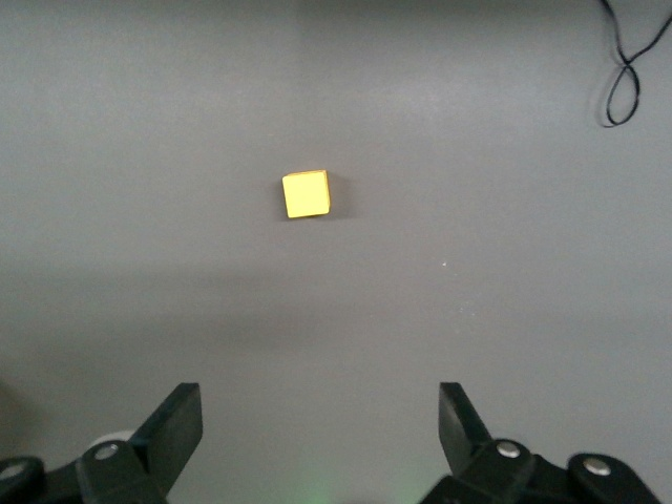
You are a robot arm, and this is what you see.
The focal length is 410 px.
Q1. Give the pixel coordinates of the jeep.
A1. Not in view

Q2. block visible? Return a boolean.
A2. True

